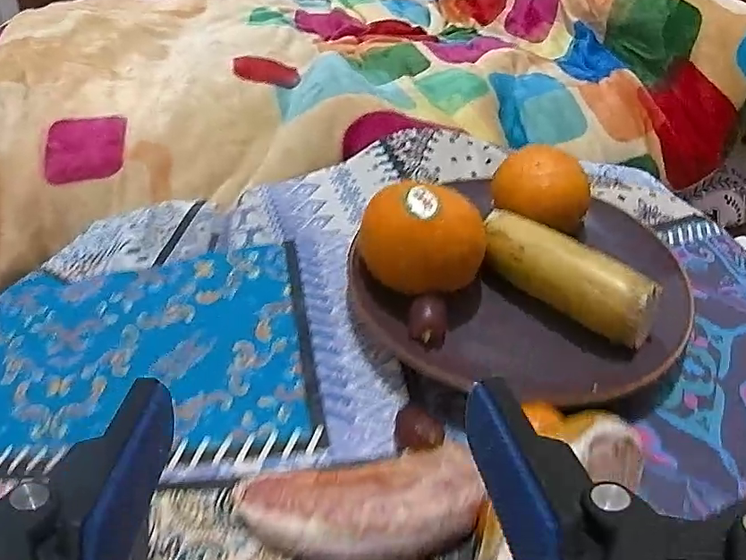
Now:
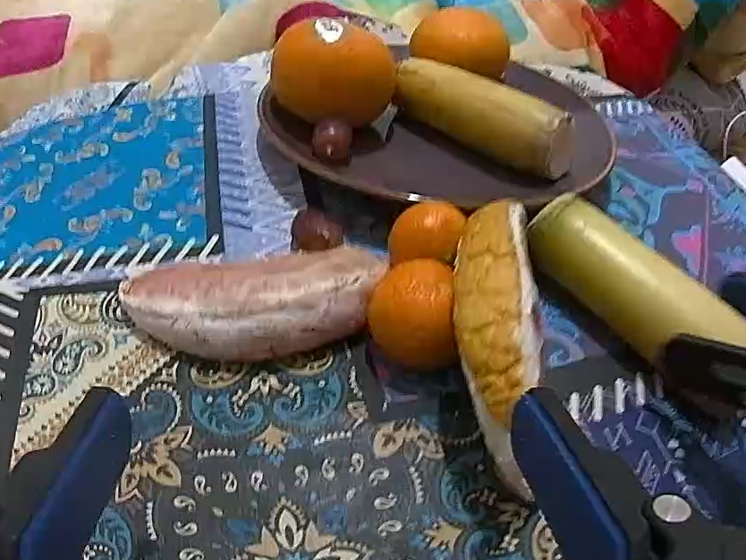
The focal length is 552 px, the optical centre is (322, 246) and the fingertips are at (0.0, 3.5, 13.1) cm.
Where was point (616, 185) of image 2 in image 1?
[691, 336]
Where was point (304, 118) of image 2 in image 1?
[397, 291]
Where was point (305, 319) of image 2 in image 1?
[420, 540]
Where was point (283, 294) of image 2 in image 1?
[400, 517]
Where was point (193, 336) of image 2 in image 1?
[315, 555]
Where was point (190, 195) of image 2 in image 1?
[287, 377]
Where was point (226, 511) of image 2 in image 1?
out of view
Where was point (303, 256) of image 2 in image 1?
[410, 459]
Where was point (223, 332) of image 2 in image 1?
[345, 553]
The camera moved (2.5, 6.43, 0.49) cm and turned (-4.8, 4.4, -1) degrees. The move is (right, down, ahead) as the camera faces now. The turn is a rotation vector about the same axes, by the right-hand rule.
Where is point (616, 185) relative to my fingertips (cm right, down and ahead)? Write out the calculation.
Match in image 1: (691, 336)
Lens distortion: too large to triangulate
Depth by eye ≈ 26.8 cm
Right of the camera ≈ 16.0 cm
Down from the camera ≈ -3.3 cm
From the fingertips = (right, down, depth) - fingertips = (16.0, -3.3, 26.8) - (0.0, 3.5, 13.1) = (16.0, -6.8, 13.7) cm
Is that point where the fingertips would close? no
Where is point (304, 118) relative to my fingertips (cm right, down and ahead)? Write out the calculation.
Match in image 1: (397, 291)
Lens distortion: small
Without the rotation = (397, 291) rotated by (4.8, -4.4, 1) degrees = (354, 245)
Shift in y = 245 - 118 = 127 px
Pixels from centre = 245 - 246 = -1 px
Depth = (focal length * move down - pixels from centre * move ahead) / shift = (552 * 6.43 - (-1) * 0.49) / 127 = (3549.36 - (-0.49)) / 127 = 3549.85 / 127 = 28.0 cm
Right of the camera = (x - centre x) * depth / focal length = (304 - 322) * 28.0 / 552 = -0.9 cm
Down from the camera = (y - centre y) * depth / focal length = (118 - 246) * 28.0 / 552 = -6.5 cm
From the fingertips = (right, down, depth) - fingertips = (-0.9, -6.5, 28.0) - (0.0, 3.5, 13.1) = (-0.9, -10.0, 14.9) cm
Is that point where the fingertips would close? no
